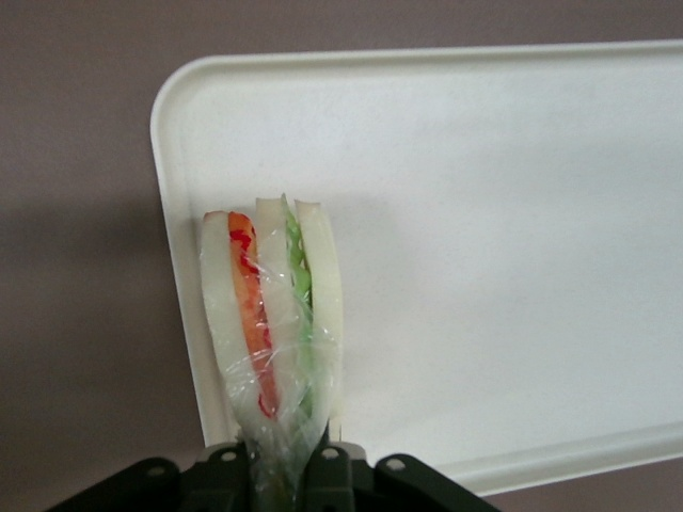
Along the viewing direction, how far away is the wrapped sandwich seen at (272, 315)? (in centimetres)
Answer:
~13.4 cm.
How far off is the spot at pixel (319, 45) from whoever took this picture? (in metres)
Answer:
~0.208 m.
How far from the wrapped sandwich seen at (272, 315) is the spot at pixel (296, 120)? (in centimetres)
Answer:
~11.9 cm.
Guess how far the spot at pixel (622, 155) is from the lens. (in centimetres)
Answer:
~24.8 cm.
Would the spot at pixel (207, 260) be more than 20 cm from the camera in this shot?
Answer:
Nope.
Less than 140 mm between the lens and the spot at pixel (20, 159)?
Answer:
Nope.
